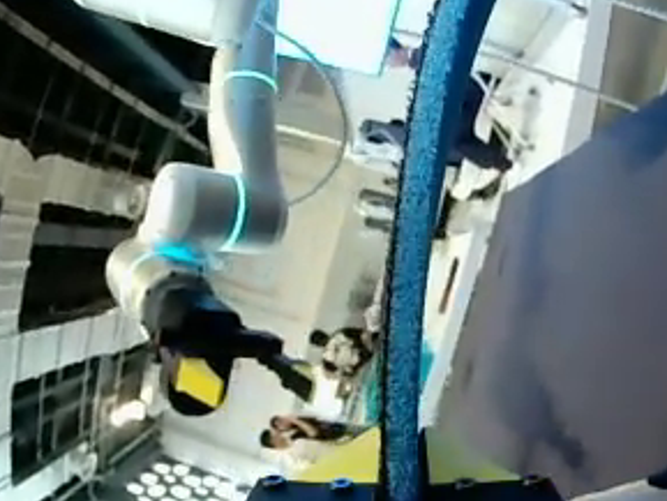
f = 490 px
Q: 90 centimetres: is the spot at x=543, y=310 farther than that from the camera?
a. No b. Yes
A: a
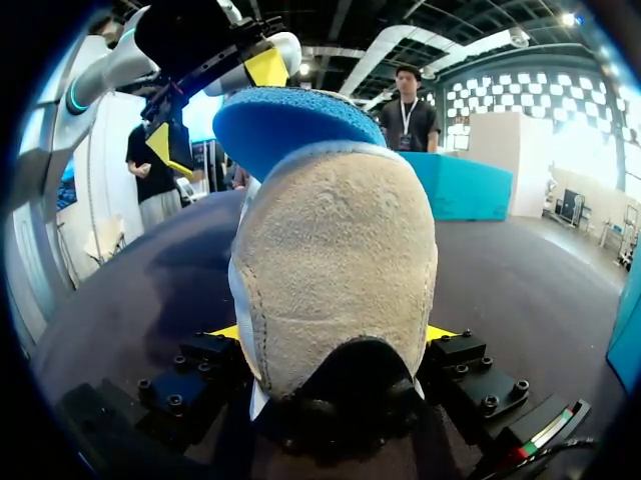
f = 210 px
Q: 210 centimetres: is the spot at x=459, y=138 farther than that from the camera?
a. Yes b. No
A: a
